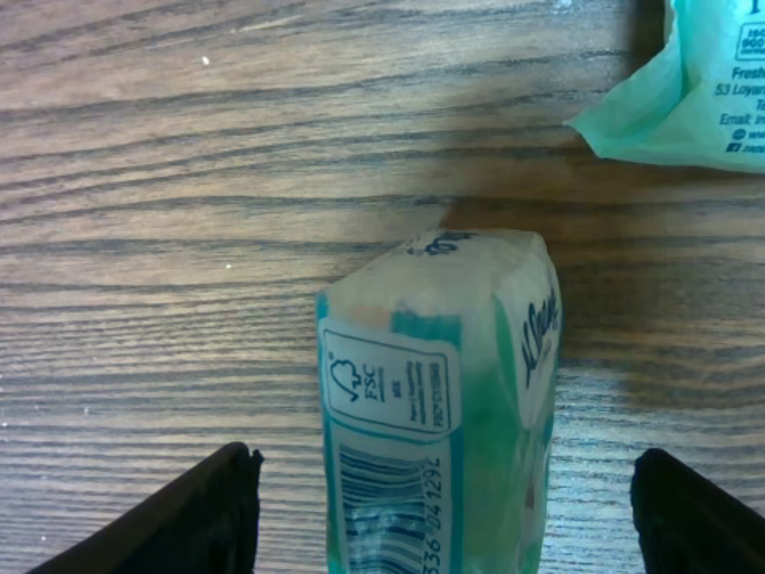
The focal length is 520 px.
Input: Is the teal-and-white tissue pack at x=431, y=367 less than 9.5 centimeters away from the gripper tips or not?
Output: Yes.
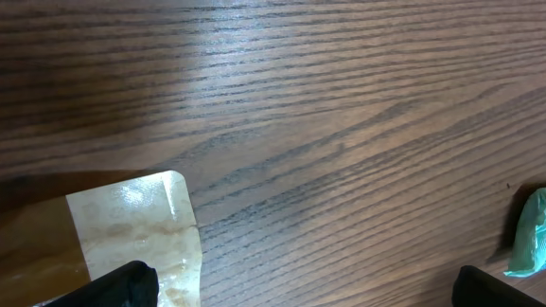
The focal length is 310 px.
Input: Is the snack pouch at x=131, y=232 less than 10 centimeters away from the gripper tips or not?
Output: Yes.
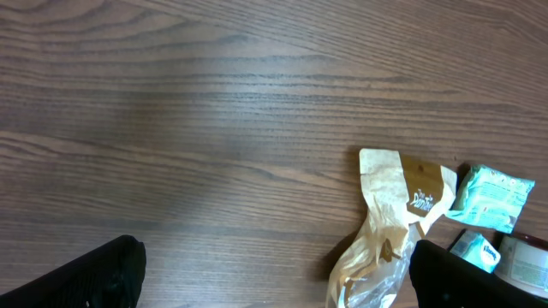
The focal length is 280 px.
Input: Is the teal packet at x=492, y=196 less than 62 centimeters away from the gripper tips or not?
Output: Yes.
